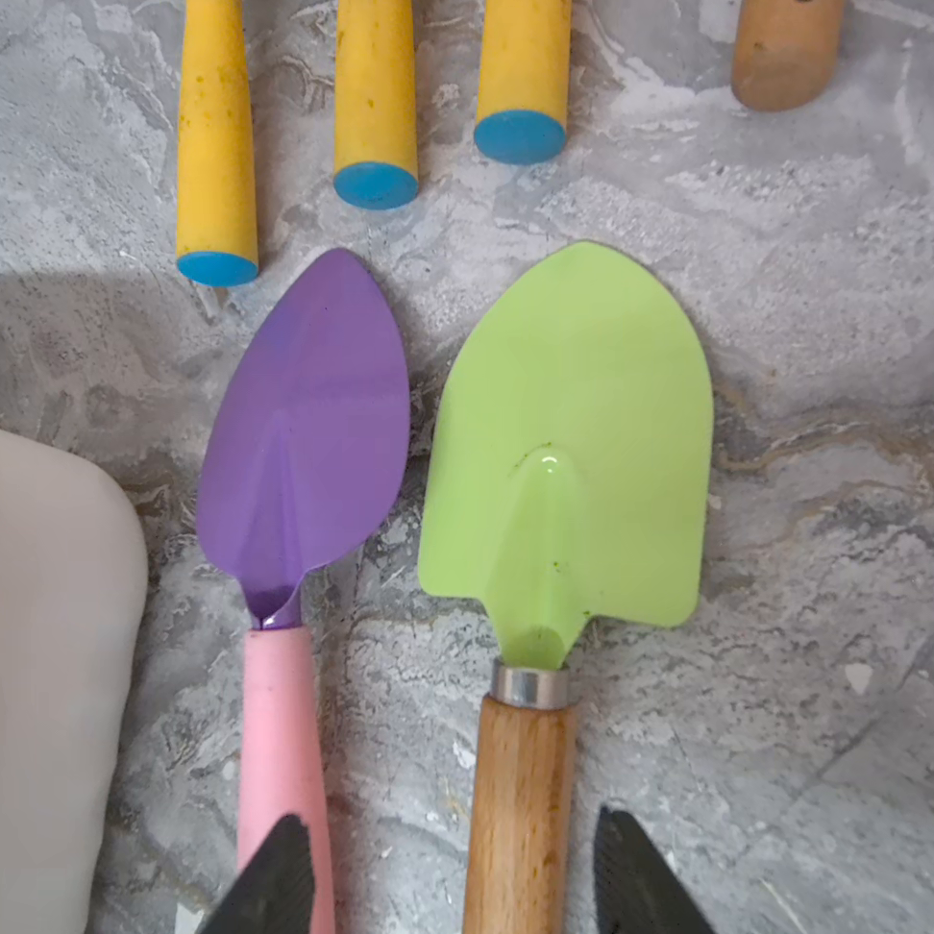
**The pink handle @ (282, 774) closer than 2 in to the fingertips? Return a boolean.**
False

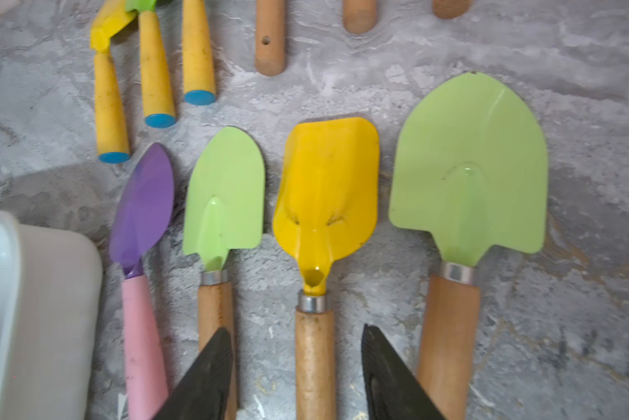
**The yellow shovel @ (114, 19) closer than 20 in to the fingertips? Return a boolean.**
True

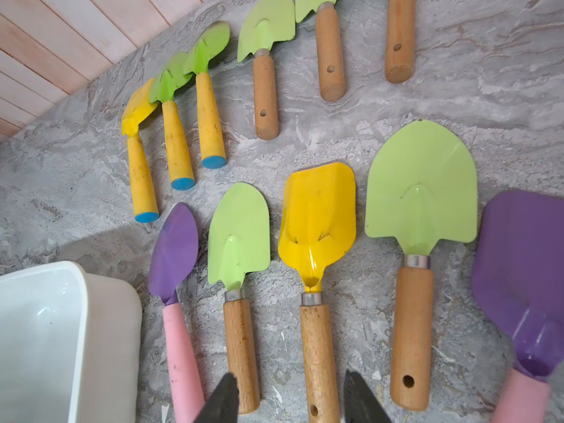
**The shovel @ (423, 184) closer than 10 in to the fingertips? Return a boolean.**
True

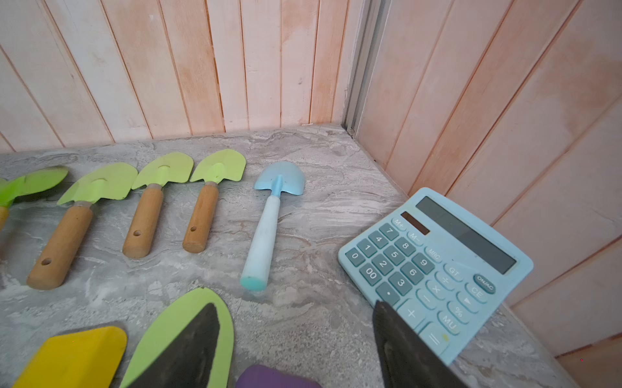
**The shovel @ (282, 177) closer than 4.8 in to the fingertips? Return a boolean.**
False

